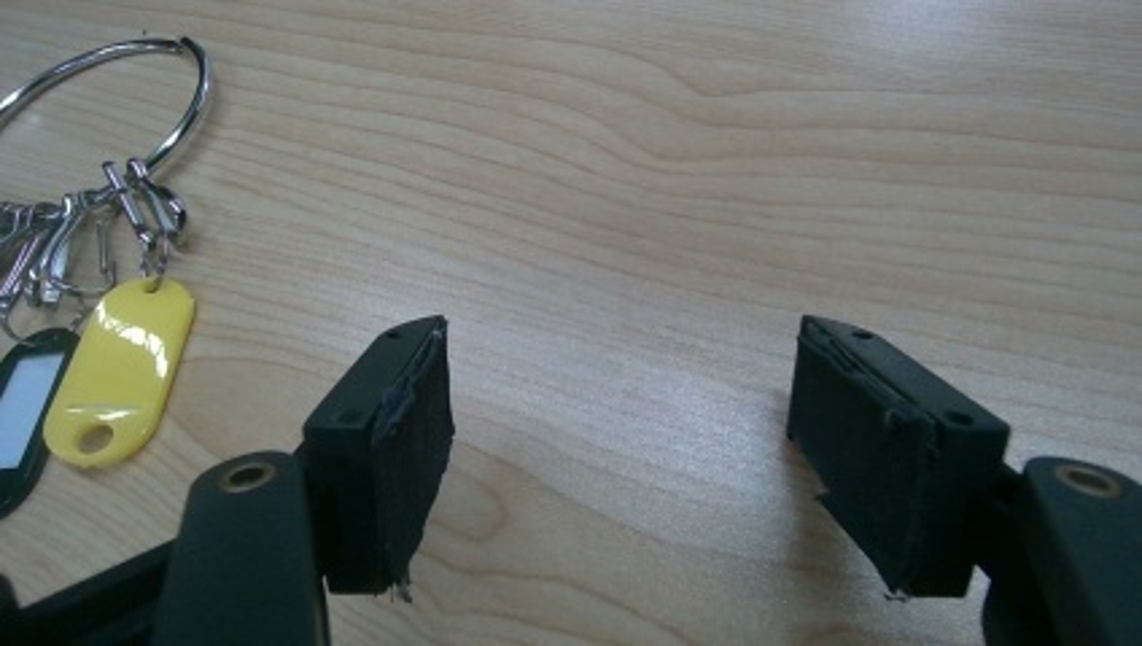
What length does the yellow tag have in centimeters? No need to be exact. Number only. 5
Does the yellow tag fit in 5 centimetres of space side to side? Yes
